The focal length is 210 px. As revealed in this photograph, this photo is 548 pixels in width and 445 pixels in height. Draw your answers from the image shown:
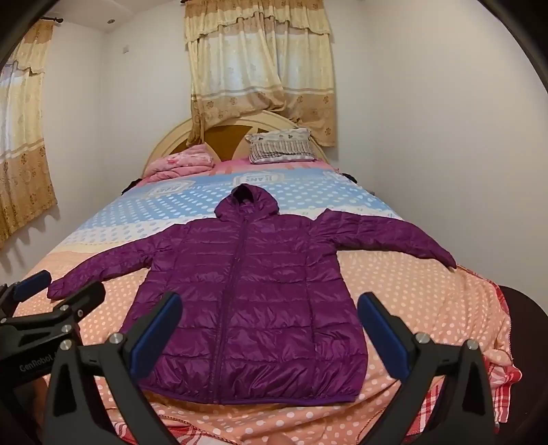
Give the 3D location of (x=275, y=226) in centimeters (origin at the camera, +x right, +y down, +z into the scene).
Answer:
(2.2, -1.9, 59.8)

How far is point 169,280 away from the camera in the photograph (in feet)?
1.357

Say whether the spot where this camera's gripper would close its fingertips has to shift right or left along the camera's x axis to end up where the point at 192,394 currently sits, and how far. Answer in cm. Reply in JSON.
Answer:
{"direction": "left", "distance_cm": 10.2}

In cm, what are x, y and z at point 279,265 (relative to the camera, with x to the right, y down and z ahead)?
(2.6, 7.0, 45.1)

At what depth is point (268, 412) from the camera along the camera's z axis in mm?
203

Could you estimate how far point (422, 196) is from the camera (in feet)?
4.295

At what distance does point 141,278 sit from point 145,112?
204.9 centimetres

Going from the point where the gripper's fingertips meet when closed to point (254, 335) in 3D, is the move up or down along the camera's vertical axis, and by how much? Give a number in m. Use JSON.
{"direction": "down", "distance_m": 0.112}

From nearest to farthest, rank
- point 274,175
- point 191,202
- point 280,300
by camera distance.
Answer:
point 280,300 < point 191,202 < point 274,175

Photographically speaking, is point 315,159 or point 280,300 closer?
point 280,300

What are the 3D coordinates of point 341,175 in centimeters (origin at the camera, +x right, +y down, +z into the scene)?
(49.6, -39.2, 132.9)

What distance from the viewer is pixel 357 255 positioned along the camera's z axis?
474 millimetres

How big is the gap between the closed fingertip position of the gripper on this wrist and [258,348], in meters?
0.180

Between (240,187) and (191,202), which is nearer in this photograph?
(240,187)

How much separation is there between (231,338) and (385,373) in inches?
9.12

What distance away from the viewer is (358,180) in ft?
6.791

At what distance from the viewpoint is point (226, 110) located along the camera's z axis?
1.671 metres

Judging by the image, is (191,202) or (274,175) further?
(274,175)

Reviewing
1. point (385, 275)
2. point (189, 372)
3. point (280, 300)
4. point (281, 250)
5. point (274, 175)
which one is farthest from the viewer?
point (274, 175)

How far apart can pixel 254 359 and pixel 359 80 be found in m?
2.380

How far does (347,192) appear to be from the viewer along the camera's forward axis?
0.933 meters

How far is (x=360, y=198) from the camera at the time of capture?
0.868m

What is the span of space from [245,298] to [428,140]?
1.626 metres

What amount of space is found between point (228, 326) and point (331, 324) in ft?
0.519

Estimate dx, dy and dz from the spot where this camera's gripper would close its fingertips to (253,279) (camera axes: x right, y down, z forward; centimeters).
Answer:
(-2.9, 5.4, 27.4)

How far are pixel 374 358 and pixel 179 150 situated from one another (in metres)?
2.151

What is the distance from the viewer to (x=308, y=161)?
5.514 ft
